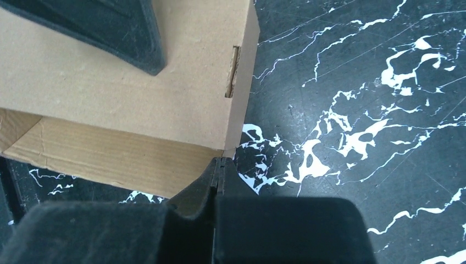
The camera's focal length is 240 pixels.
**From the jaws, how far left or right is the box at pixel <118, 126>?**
left by 0.063 meters

